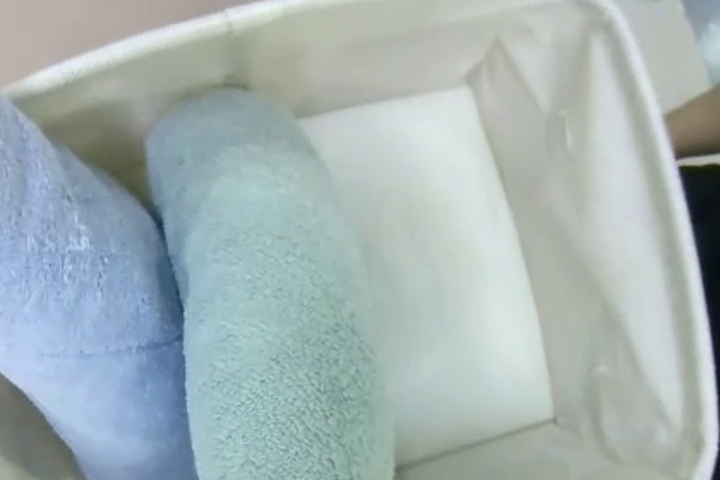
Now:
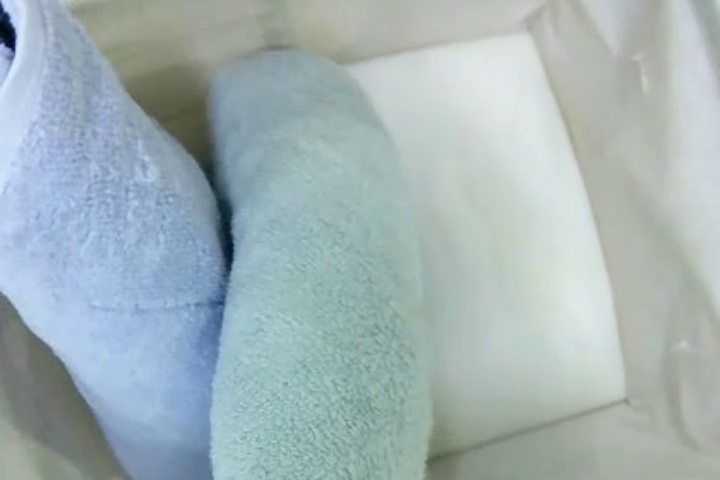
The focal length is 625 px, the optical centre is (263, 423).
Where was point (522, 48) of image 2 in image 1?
[461, 102]
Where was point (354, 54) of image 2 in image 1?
[300, 109]
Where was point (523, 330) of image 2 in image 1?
[458, 357]
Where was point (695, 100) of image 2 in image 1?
[612, 152]
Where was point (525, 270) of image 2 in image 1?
[459, 303]
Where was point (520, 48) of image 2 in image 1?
[459, 102]
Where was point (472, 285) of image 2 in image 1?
[411, 317]
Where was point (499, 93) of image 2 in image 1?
[438, 142]
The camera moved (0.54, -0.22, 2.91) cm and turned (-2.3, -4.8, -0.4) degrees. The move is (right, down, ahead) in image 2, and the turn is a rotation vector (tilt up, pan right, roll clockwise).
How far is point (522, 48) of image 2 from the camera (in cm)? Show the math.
Same point in image 1: (461, 102)
Lens distortion: too large to triangulate
Depth by eye ≈ 24.8 cm
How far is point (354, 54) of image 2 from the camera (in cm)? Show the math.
Same point in image 1: (300, 109)
Lens distortion: too large to triangulate
Depth by eye ≈ 24.8 cm
